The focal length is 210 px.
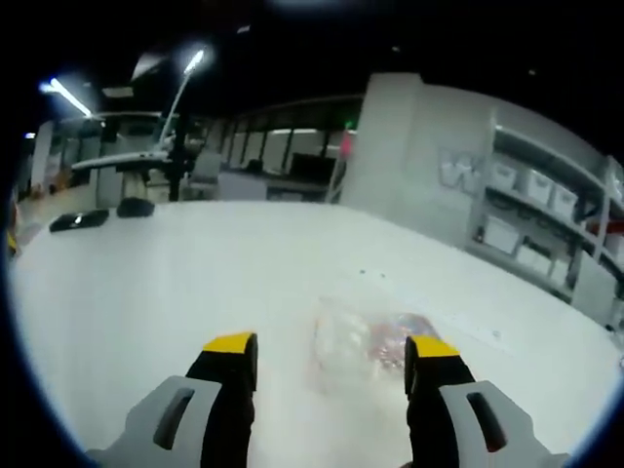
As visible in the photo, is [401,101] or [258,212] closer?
[258,212]

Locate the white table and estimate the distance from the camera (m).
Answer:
(155, 284), 0.159 m

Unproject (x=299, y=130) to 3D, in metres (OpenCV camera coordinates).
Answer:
(-0.510, -2.237, 3.667)

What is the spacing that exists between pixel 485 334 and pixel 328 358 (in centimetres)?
22.2

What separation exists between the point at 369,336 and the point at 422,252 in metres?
0.418

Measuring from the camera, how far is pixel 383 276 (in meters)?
0.320

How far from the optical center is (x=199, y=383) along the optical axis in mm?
50

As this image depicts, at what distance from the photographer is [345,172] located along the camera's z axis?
255.0cm

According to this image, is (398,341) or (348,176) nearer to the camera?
(398,341)

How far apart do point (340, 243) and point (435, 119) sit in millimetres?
2546

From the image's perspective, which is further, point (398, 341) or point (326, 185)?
point (326, 185)

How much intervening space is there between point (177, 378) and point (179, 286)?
0.158 meters

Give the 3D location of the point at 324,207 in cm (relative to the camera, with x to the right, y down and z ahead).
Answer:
(-0.5, -14.5, 83.8)

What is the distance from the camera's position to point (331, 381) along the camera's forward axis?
0.405 feet

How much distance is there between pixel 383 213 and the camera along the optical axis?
7.772 ft

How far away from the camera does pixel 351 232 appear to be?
1.770ft

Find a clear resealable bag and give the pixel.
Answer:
(364, 344)

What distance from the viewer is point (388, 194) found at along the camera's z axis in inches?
90.77

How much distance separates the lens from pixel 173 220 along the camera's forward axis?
1.083ft
